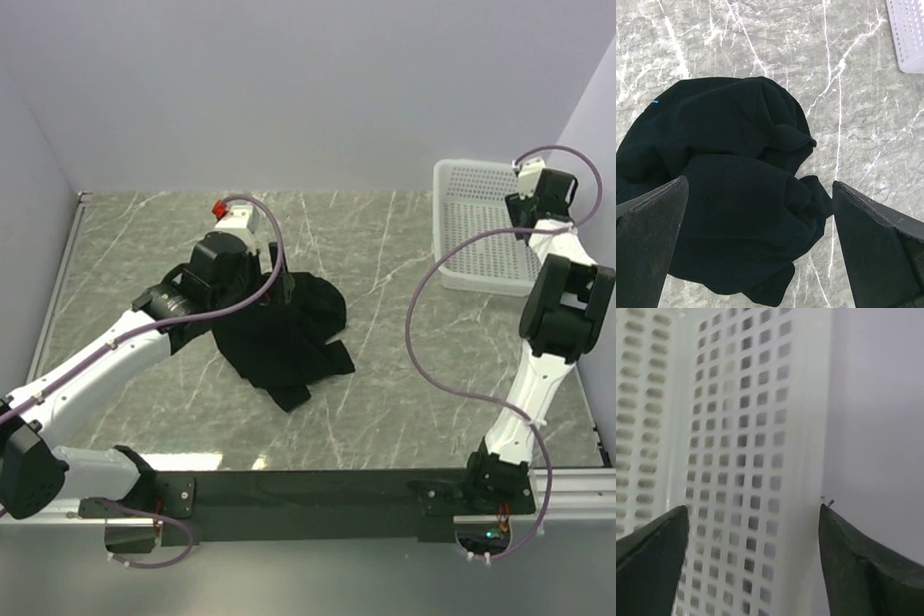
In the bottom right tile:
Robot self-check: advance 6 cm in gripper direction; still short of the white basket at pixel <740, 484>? no
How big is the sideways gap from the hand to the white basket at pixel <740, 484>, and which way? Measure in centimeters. left by 0.7 cm
